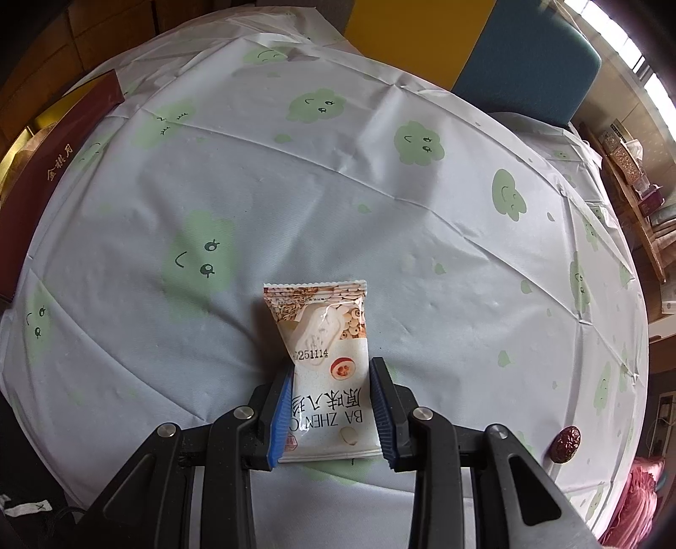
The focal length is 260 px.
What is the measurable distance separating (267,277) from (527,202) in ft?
0.82

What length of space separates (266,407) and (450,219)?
0.16m

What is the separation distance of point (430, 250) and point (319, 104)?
6.23 inches

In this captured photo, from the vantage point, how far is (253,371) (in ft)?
0.39

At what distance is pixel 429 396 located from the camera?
127 mm

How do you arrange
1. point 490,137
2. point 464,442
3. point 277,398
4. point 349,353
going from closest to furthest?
point 464,442 < point 277,398 < point 349,353 < point 490,137

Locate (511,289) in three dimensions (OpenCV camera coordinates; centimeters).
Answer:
(13.2, -0.4, 15.8)

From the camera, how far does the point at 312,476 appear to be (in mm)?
105

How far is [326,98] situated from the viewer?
0.19 m

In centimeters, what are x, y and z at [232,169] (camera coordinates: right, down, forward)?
(-6.6, -8.4, 14.9)

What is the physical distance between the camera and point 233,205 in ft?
0.46

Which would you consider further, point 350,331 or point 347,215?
point 347,215

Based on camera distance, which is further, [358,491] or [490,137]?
[490,137]

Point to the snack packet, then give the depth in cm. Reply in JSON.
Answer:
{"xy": [328, 368], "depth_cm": 11.1}

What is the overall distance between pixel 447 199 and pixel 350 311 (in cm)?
12.3

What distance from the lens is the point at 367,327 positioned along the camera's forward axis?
0.13 meters

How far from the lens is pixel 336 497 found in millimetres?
102

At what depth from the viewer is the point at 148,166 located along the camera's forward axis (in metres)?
0.14
